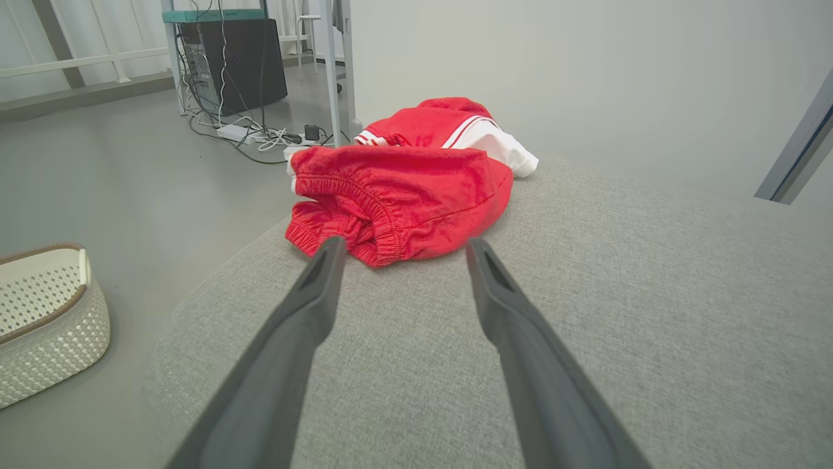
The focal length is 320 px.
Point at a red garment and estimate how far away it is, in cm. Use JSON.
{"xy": [409, 199], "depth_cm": 25.0}
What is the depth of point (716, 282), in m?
0.229
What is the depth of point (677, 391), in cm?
16.8
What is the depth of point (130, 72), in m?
1.786
